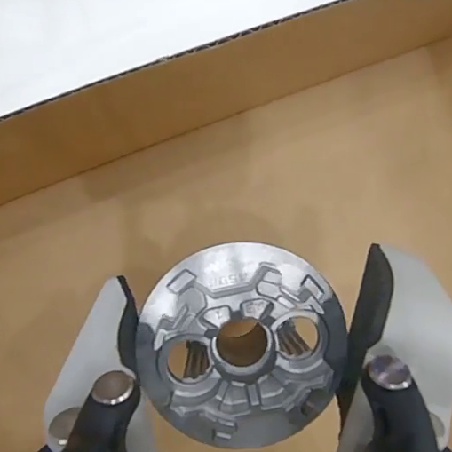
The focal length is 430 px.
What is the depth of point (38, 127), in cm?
11.7
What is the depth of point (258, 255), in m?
0.11
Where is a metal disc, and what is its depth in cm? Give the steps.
Pixel: (241, 360)
Edge pixels: (241, 242), (241, 447)
Size in the image = 447 − 242 = 205 px
Real size ≈ 5.3 cm
Distance = focal length × real size / size in the image = 430 × 5.3 / 205 = 11.1 cm
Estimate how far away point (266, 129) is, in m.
0.18
